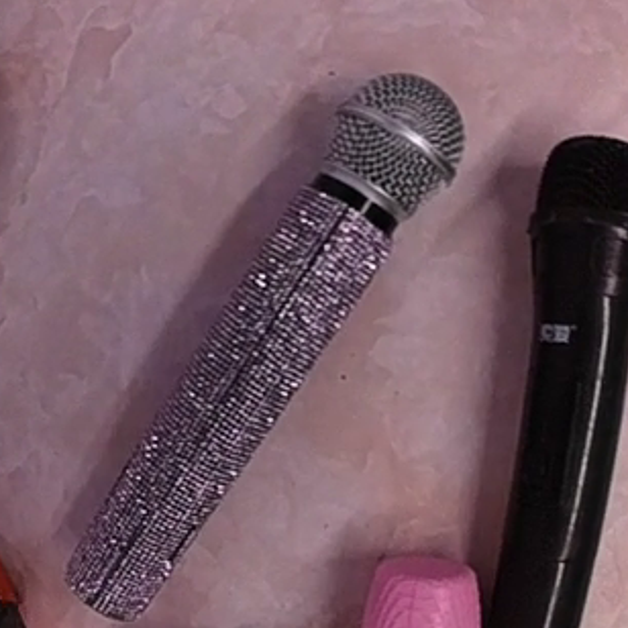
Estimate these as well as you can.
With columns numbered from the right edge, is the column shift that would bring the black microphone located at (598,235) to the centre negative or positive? Positive.
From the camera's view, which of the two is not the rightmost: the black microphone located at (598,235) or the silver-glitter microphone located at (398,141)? The silver-glitter microphone.
